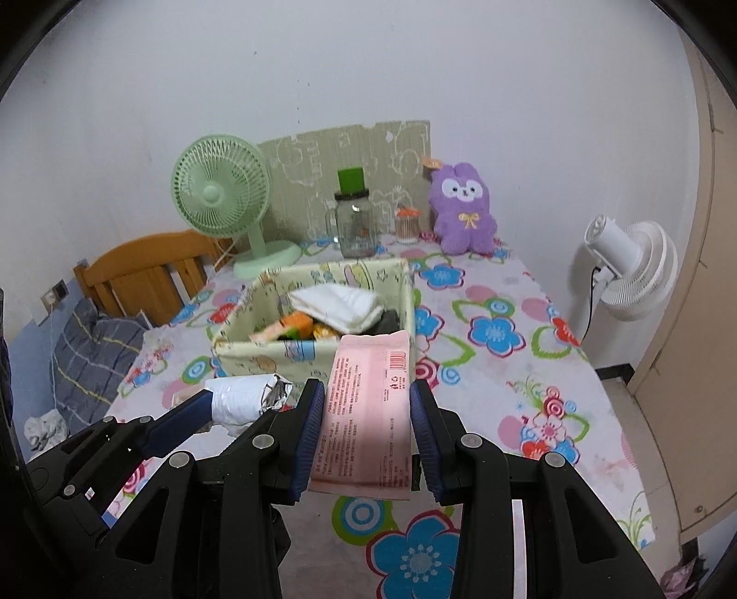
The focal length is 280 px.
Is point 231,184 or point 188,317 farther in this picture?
point 188,317

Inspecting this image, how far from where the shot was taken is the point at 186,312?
1.680ft

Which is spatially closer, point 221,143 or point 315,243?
point 221,143

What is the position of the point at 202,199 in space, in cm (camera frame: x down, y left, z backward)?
(-21.8, 30.9, -43.8)

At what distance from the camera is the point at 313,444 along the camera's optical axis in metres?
0.10

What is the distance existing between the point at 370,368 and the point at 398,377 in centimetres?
1.5

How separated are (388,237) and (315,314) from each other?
438mm

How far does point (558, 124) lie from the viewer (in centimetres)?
47.3

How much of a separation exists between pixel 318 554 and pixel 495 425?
0.679 ft

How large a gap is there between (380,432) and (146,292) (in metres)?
1.12

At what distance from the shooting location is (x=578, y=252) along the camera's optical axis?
67.0 centimetres

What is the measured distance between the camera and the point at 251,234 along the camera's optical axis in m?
0.60

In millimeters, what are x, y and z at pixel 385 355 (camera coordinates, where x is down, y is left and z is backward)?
(20, -9, -140)

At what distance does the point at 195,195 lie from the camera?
435 mm

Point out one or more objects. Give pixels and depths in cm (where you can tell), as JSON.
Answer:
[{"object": "white fan", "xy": [631, 267]}, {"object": "table", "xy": [497, 331], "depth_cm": 36.2}, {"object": "pink soft packet", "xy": [368, 414], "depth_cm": 11.5}]

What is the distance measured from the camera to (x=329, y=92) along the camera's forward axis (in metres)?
0.50

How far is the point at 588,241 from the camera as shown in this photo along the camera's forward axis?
531 mm

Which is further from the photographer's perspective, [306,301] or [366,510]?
[306,301]
